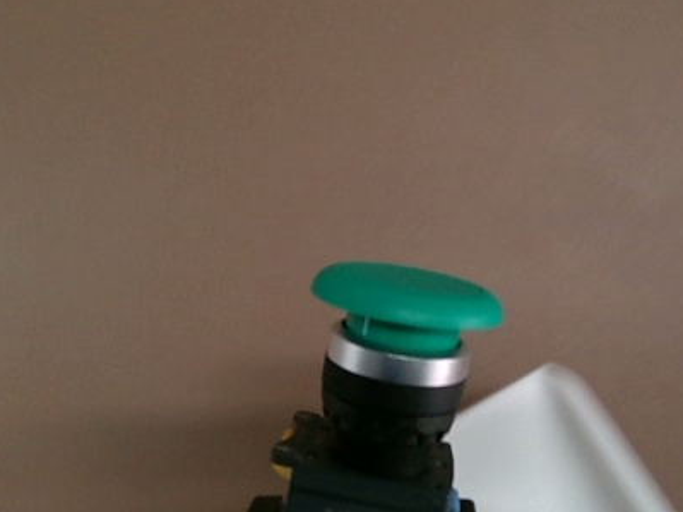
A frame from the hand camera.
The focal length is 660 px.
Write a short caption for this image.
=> A green push button against a plain brown background.
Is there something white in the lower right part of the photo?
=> Yes, there is.
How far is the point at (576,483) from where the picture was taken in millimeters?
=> 300 millimetres.
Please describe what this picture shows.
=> A green mushroom-shaped push button with a silver ring and a black body stands in front of a plain brown surface, with part of a white object at the lower right.
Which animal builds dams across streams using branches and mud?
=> Beavers build dams across streams using branches and mud.
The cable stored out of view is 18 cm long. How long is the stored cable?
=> The stored cable is 18 cm long.
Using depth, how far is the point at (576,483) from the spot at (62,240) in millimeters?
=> 284 millimetres.
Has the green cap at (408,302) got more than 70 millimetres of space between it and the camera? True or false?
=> True.
